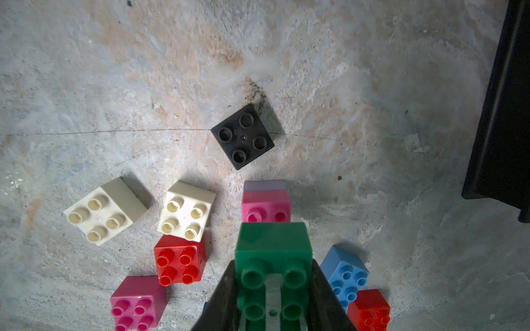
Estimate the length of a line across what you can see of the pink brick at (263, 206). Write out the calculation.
Actual size ≈ 3.2 cm
Opposite edges: (241, 206), (290, 206)
Apparent size = 290 - 241 = 49 px
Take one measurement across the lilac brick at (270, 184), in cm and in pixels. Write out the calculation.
Actual size ≈ 3.2 cm
Opposite edges: (243, 186), (285, 184)
Apparent size = √((285 - 243)² + (186 - 184)²) = 42 px
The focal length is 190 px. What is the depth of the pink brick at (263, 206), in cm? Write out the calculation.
Depth = focal length · actual size / apparent size = 190 · 3.2 / 49 = 12.4 cm
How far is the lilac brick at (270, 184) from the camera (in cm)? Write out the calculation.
Depth = focal length · actual size / apparent size = 190 · 3.2 / 42 = 14.5 cm
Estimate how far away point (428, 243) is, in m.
0.19
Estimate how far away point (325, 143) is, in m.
0.15
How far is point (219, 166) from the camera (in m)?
0.15
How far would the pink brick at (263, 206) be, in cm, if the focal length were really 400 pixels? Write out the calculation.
Depth = focal length · actual size / apparent size = 400 · 3.2 / 49 = 26.1 cm
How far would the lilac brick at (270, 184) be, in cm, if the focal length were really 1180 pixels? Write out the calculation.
Depth = focal length · actual size / apparent size = 1180 · 3.2 / 42 = 89.9 cm
